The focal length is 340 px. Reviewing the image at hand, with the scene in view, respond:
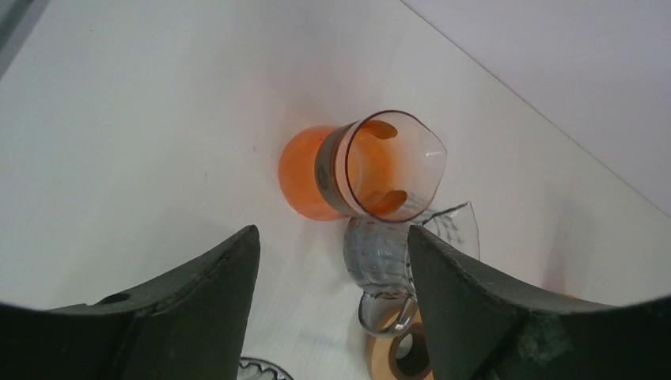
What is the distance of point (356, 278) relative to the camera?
324 millimetres

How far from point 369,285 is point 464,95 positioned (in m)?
0.250

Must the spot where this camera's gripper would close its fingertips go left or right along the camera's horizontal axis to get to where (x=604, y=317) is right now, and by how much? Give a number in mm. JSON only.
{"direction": "right", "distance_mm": 36}

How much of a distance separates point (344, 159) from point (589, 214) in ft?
1.563

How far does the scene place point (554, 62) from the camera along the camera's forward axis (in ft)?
1.172

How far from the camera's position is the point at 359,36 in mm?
345

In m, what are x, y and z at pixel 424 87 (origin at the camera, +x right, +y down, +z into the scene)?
(0.098, -0.116, 0.379)

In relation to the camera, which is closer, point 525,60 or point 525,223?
point 525,60

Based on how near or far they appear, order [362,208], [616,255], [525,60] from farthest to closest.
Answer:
[616,255] → [525,60] → [362,208]

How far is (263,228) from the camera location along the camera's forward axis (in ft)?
1.011

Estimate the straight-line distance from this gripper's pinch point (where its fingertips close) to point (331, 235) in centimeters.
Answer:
18.8

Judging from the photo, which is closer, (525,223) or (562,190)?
(525,223)

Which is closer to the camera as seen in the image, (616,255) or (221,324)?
(221,324)

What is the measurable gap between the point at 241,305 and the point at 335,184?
121mm

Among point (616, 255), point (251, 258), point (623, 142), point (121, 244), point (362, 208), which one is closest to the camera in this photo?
point (251, 258)

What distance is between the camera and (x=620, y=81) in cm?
34.6

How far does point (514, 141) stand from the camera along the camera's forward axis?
0.438 m

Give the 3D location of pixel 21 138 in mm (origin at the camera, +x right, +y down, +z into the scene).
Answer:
(-223, -38, 238)

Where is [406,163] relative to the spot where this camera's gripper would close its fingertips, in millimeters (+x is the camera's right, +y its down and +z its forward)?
(51, -38, 95)

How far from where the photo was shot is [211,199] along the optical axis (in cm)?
29.0

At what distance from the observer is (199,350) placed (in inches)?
3.28

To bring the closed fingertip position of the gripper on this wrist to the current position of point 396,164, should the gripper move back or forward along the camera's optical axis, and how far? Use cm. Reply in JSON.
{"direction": "forward", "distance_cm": 9.9}

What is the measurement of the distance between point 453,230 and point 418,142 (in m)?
0.088

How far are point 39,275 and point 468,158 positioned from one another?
1.371ft

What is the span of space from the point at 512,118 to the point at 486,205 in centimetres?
12.0

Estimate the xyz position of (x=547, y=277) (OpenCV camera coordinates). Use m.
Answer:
(0.291, 0.119, 0.467)

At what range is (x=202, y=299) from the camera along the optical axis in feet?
0.279
